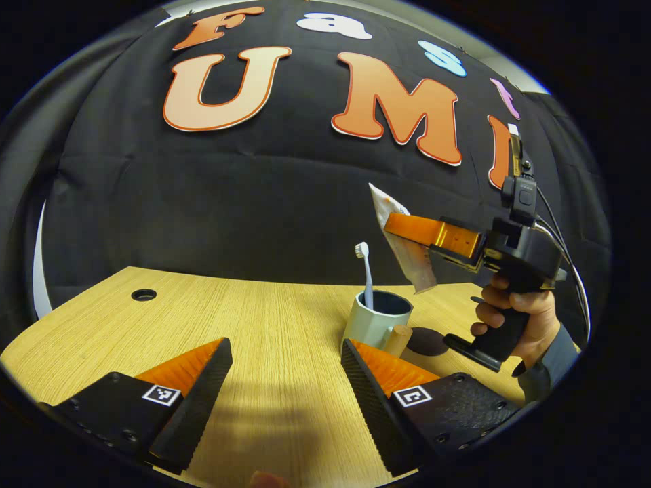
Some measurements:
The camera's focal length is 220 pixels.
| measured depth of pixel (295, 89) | 16.8 cm |
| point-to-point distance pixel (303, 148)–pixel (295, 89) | 7.9 cm |
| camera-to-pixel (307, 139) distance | 19.3 cm |
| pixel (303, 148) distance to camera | 19.7 cm |
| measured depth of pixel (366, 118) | 18.7 cm |
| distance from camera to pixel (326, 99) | 17.8 cm |
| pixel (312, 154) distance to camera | 20.1 cm |
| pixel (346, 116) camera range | 18.4 cm |
